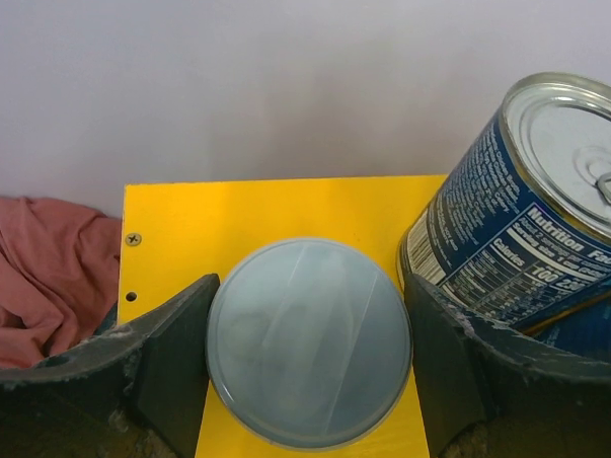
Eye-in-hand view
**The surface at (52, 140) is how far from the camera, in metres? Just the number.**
0.45

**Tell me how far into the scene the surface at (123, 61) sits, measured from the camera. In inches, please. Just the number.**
14

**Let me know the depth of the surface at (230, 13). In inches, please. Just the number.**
12

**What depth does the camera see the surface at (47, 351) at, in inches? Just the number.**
17

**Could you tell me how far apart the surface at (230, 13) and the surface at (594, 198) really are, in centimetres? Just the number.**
29

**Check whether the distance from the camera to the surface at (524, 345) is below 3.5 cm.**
Nope.

